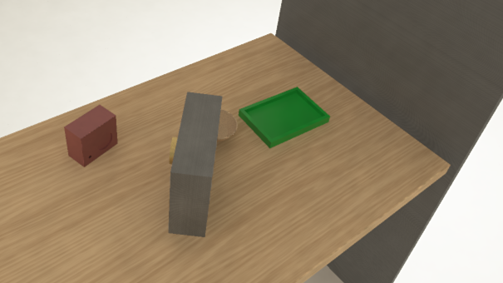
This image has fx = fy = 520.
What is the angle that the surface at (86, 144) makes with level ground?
~90 deg

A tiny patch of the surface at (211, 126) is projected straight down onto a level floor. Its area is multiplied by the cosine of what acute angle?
~0 deg

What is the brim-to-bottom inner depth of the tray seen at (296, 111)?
~0.01 m

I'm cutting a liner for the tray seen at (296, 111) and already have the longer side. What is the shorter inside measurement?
~0.10 m

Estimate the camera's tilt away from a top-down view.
~45 deg

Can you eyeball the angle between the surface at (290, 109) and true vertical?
~90 deg

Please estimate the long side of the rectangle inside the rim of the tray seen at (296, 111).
~0.15 m

